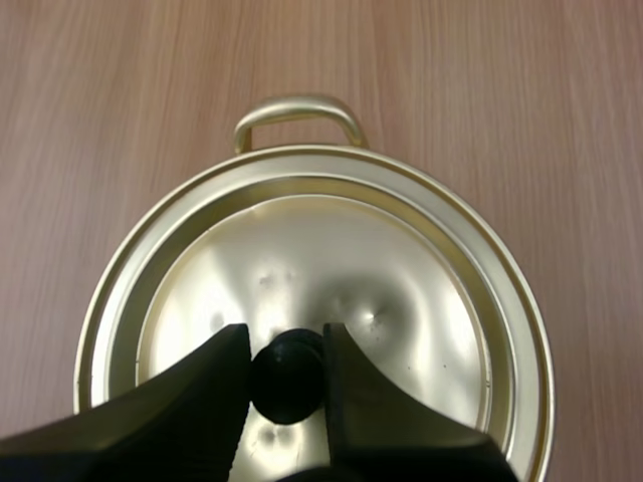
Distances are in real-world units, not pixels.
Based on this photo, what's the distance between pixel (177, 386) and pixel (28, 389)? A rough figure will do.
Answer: 0.22m
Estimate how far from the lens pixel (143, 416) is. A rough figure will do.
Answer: 0.07m
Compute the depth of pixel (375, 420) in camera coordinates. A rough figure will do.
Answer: 0.06m
